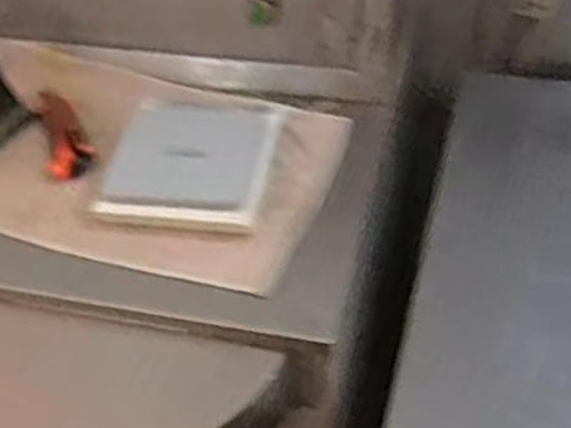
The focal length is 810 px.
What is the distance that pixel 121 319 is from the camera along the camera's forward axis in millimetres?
705

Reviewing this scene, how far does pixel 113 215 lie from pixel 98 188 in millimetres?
58

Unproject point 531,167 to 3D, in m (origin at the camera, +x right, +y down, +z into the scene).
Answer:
(0.323, -0.061, 1.056)

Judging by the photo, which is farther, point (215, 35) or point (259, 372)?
point (215, 35)

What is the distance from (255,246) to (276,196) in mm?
54

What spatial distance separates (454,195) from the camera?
1018mm

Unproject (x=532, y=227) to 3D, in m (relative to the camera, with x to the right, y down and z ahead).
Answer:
(0.291, 0.016, 0.948)

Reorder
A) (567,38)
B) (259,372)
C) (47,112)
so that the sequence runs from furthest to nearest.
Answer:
(567,38), (47,112), (259,372)

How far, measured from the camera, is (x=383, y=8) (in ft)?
2.646

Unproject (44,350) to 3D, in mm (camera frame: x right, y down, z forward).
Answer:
(-214, 122, 715)

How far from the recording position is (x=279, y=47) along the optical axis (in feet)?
2.834

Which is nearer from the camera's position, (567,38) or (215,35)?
(215,35)

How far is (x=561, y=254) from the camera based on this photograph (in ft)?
2.922

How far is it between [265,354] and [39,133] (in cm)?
35.8

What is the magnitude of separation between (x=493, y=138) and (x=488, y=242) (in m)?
0.224

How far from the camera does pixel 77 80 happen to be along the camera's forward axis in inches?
36.12

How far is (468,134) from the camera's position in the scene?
1116mm

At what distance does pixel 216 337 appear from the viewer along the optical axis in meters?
0.681

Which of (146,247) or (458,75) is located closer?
(146,247)

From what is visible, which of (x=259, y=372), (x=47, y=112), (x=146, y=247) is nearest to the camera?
(x=259, y=372)

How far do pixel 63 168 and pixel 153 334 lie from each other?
200mm

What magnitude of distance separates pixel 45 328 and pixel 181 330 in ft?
0.417

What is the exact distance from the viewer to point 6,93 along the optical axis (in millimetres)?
847
